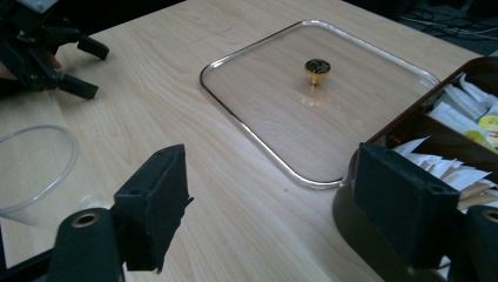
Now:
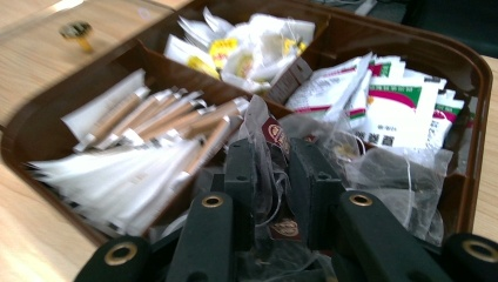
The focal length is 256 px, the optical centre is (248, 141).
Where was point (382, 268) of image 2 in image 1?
on the gripper
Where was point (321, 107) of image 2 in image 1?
out of view
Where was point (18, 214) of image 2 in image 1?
[299, 235]
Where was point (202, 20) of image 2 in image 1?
[458, 86]
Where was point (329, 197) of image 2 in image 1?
on the gripper
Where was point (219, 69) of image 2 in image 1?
[497, 148]
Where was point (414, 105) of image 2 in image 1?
out of view
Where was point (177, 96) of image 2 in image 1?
[456, 168]
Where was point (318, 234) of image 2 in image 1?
on the gripper
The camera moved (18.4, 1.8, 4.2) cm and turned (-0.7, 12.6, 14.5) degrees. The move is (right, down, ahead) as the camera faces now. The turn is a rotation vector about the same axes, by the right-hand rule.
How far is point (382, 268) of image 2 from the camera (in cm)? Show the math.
Match in image 1: it moves with the camera, so can't triangulate
Depth by eye ≈ 4.8 cm
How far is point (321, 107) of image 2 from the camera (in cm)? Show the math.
Match in image 1: out of view, so can't triangulate
Depth by eye ≈ 19.2 cm
